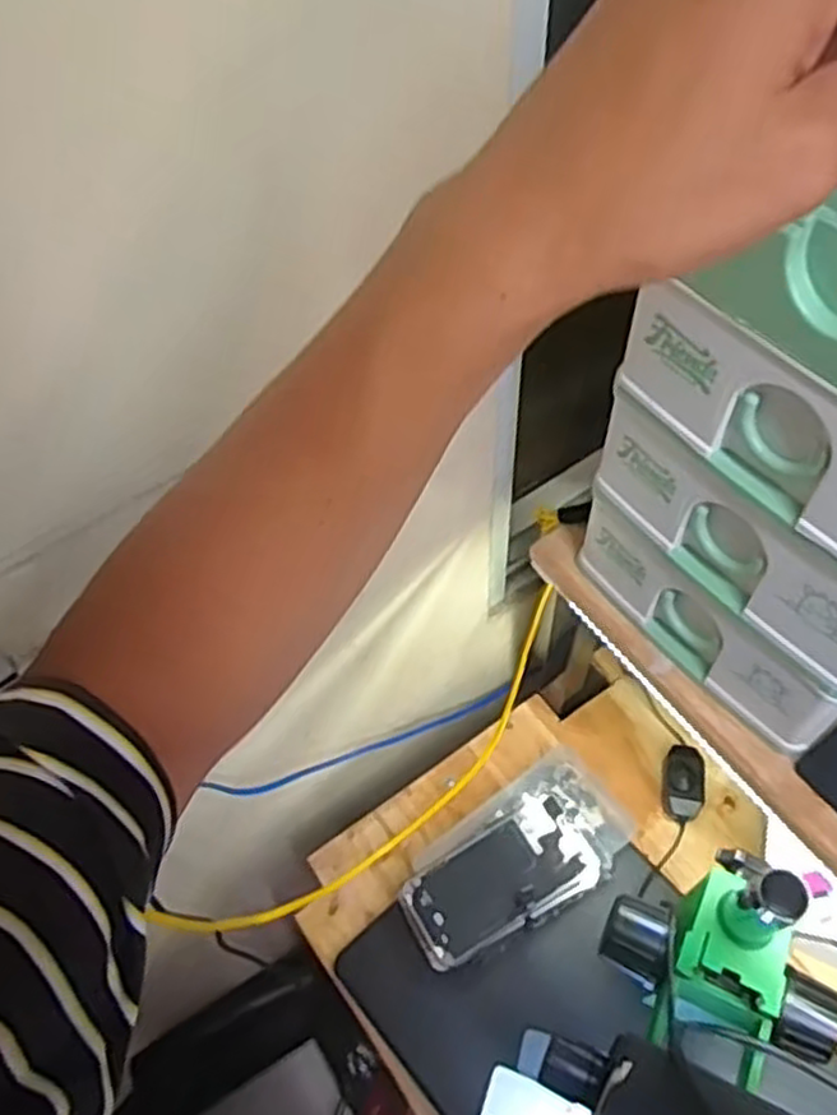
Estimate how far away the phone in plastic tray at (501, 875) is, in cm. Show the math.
Opposite edges: (414, 938), (606, 794)
Real span ≈ 20.7 cm
Span in pixels = √((606 - 414)² + (938 - 794)²) = 240 px
Focal length ≈ 870 px
Distance = focal length × real span / span in pixels = 870 × 20.7 / 240 = 75.0 cm
